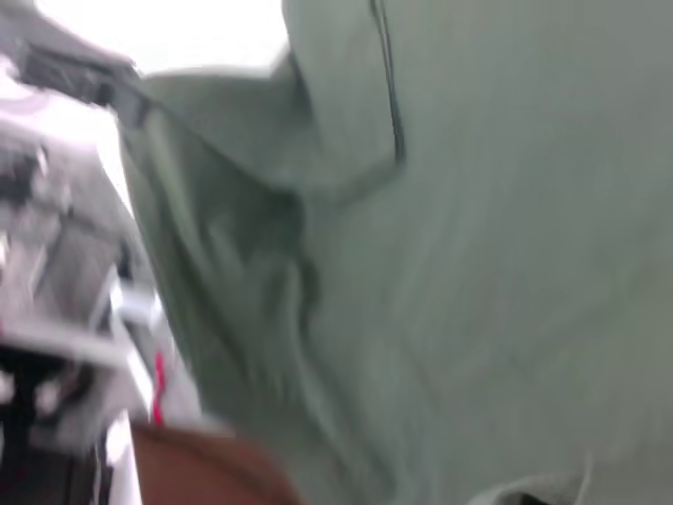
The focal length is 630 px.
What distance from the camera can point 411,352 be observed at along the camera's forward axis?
14.02 inches

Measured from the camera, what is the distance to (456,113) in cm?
37.9

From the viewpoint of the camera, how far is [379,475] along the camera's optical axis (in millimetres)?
352

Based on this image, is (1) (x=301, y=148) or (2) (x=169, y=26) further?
(2) (x=169, y=26)

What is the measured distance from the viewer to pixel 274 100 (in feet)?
1.666

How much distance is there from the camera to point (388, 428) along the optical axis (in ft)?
1.159

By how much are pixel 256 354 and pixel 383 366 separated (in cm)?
12.9

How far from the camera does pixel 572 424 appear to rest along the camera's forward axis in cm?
27.6

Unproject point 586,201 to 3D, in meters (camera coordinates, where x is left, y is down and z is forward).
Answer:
(-0.114, -0.025, 0.300)

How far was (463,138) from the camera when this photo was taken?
37.0 cm

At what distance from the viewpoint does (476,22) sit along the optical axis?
38.6 centimetres

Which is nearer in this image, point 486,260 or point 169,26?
point 486,260

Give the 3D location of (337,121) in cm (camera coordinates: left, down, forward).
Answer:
(0.4, -9.7, 46.5)

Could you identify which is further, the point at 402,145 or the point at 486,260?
the point at 402,145

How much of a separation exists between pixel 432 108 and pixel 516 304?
0.145 m

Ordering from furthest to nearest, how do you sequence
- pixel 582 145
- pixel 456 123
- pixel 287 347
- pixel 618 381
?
pixel 287 347
pixel 456 123
pixel 582 145
pixel 618 381

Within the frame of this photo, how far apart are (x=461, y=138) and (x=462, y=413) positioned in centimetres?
15.7

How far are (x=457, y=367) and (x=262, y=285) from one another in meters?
0.197

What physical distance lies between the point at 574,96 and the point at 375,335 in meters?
0.172

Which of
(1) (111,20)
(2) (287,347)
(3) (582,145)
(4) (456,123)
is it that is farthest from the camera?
(1) (111,20)

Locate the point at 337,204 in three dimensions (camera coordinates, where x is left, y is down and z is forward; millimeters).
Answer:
(4, -35, 449)

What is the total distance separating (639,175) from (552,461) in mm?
131

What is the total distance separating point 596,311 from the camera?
11.09 inches
